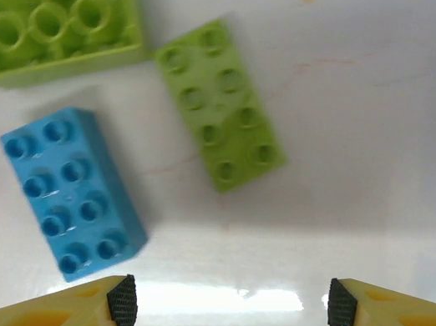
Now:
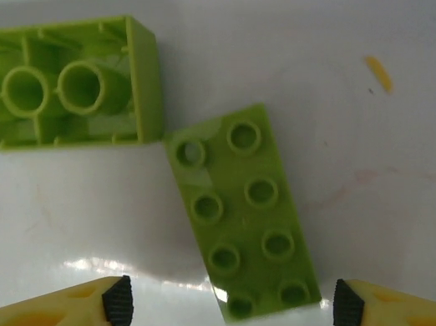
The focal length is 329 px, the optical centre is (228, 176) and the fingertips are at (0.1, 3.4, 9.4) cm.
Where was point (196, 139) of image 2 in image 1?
[178, 46]
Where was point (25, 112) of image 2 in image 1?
[48, 37]
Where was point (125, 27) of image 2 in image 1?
out of view
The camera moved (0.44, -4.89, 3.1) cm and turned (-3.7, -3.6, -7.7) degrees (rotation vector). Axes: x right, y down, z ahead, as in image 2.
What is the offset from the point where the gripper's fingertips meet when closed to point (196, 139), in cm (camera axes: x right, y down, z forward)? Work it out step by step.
In image 1: (178, 46)
Lens distortion: small
With the camera's turn undone = (178, 46) rotated by (3.7, 3.6, 7.7) degrees = (217, 17)
Shift in y = 17 - 139 = -122 px
Pixels from centre = 17 - 176 = -159 px
Depth = (focal length * move down - pixels from centre * move ahead) / shift = (329 * (-4.89) - (-159) * 3.1) / (-122) = (-1608.81 - (-492.9)) / (-122) = -1115.91 / (-122) = 9.1 cm
Right of the camera = (x - centre x) * depth / focal length = (196 - 228) * 9.1 / 329 = -0.9 cm
Down from the camera = (y - centre y) * depth / focal length = (139 - 176) * 9.1 / 329 = -1.0 cm
From the fingertips = (right, down, depth) - fingertips = (-0.9, -1.0, 9.1) - (0.1, 3.4, 9.4) = (-1.0, -4.4, -0.3) cm
If I closed now, would that point be between the fingertips? no
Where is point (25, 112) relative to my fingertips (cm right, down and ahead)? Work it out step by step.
In image 1: (48, 37)
Lens distortion: small
With the camera's turn undone = (48, 37) rotated by (3.7, 3.6, 7.7) degrees = (90, -6)
Shift in y = -6 - 112 = -118 px
Pixels from centre = -6 - 176 = -182 px
Depth = (focal length * move down - pixels from centre * move ahead) / shift = (329 * (-4.89) - (-182) * 3.1) / (-118) = (-1608.81 - (-564.2)) / (-118) = -1044.61 / (-118) = 8.9 cm
Right of the camera = (x - centre x) * depth / focal length = (25 - 228) * 8.9 / 329 = -5.5 cm
Down from the camera = (y - centre y) * depth / focal length = (112 - 176) * 8.9 / 329 = -1.7 cm
From the fingertips = (right, down, depth) - fingertips = (-5.5, -1.7, 8.9) - (0.1, 3.4, 9.4) = (-5.6, -5.1, -0.5) cm
If I closed now, would that point be between the fingertips? no
